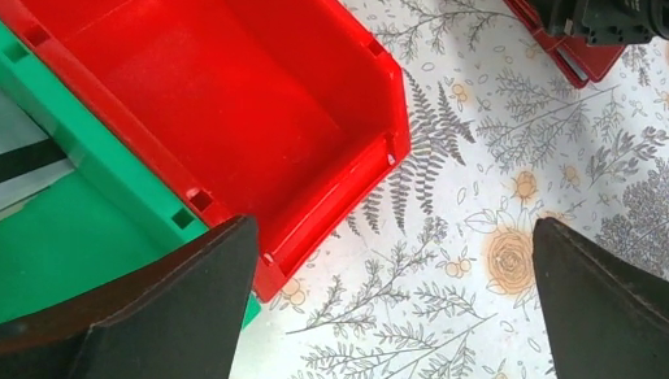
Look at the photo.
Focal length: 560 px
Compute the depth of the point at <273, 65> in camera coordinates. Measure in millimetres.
337mm
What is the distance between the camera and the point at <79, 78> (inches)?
8.9in
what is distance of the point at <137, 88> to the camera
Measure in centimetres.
31.1cm
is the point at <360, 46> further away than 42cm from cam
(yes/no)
no
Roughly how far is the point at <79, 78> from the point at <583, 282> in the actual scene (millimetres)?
200mm
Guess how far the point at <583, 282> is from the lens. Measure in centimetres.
10.5cm
